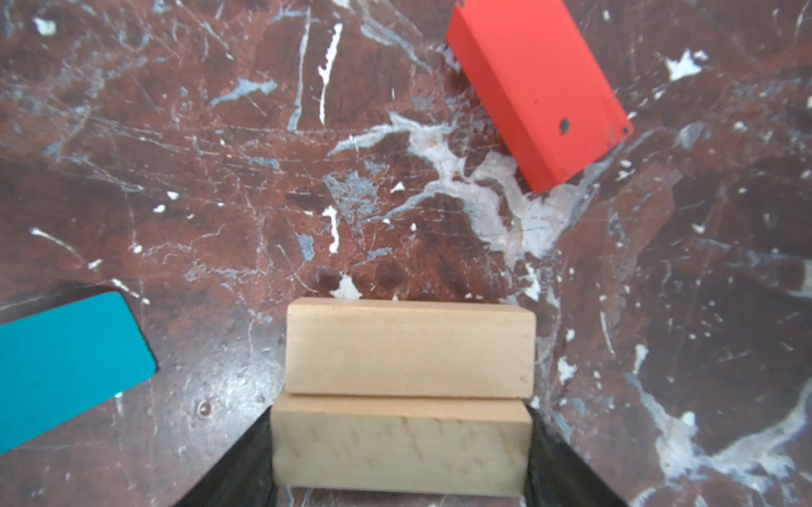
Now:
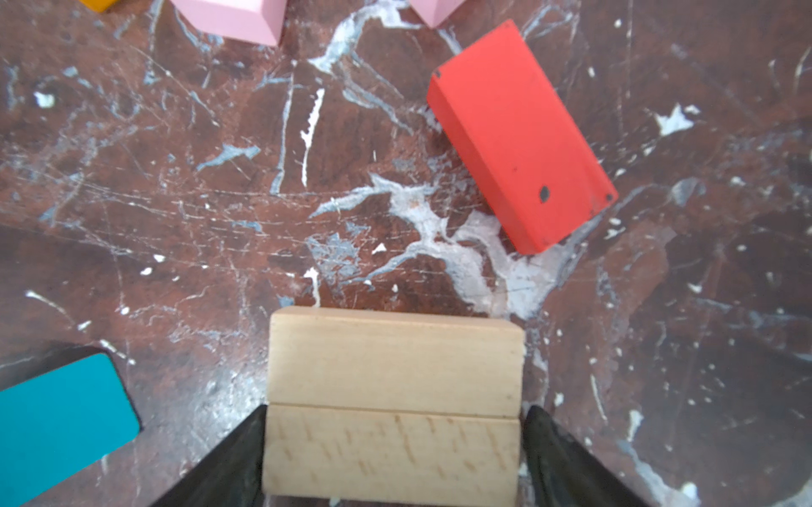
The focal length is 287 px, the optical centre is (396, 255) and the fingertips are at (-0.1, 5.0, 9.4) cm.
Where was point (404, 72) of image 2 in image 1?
[424, 9]
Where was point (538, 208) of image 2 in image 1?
[558, 140]
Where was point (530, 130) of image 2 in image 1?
[551, 63]
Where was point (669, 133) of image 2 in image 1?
[678, 78]
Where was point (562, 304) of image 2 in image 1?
[575, 243]
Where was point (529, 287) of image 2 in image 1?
[544, 226]
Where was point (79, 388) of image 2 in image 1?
[93, 324]
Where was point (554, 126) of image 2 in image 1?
[575, 58]
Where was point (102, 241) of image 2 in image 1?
[111, 176]
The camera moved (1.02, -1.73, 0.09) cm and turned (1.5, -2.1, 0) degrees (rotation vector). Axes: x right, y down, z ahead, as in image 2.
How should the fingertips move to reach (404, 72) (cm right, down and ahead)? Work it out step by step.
Match in image 1: (424, 9)
Lens distortion: small
With the camera's turn undone = (424, 9) rotated by (-1.5, 2.1, 0) degrees = (434, 21)
Shift in y = 21 - 72 = -51 px
Pixels from centre = 21 - 255 = -234 px
Depth = (focal length · move down - pixels from centre · move ahead) / shift = (287 · (-1.73) - (-234) · 0.09) / (-51) = (-496.51 - (-21.06)) / (-51) = -475.45 / (-51) = 9.3 cm
Right of the camera ≈ 0.3 cm
Down from the camera ≈ -5.6 cm
From the fingertips = (right, down, depth) - fingertips = (0.3, -5.6, 9.3) - (-0.1, 5.0, 9.4) = (0.4, -10.6, -0.1) cm
Between the fingers? no
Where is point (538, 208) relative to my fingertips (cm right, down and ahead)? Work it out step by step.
Match in image 1: (558, 140)
Lens distortion: small
With the camera's turn undone = (558, 140) rotated by (-1.5, 2.1, 0) degrees = (570, 146)
Shift in y = 146 - 208 = -62 px
Pixels from centre = 146 - 255 = -109 px
Depth = (focal length · move down - pixels from centre · move ahead) / shift = (287 · (-1.73) - (-109) · 0.09) / (-62) = (-496.51 - (-9.81)) / (-62) = -486.7 / (-62) = 7.8 cm
Right of the camera = (x - centre x) · depth / focal length = (538 - 396) · 7.8 / 287 = 3.9 cm
Down from the camera = (y - centre y) · depth / focal length = (208 - 255) · 7.8 / 287 = -1.3 cm
From the fingertips = (right, down, depth) - fingertips = (3.9, -1.3, 7.8) - (-0.1, 5.0, 9.4) = (4.0, -6.3, -1.6) cm
Between the fingers? no
